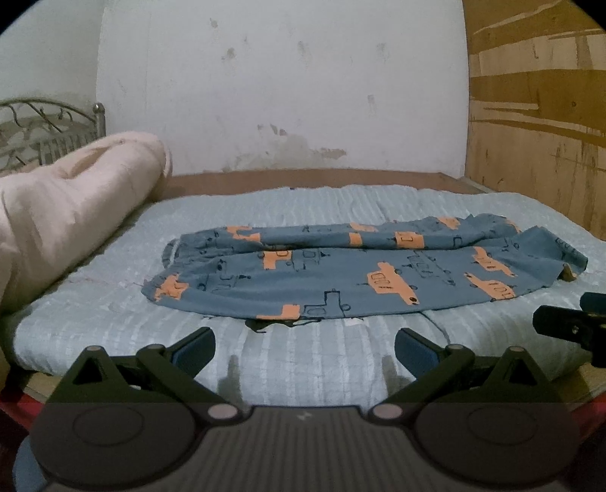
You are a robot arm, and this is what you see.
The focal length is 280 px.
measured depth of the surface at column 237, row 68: 1.20 m
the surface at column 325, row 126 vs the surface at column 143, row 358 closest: the surface at column 143, row 358
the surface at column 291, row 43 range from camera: 1.14 m
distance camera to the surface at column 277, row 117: 1.33 m
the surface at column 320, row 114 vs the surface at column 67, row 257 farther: the surface at column 320, row 114
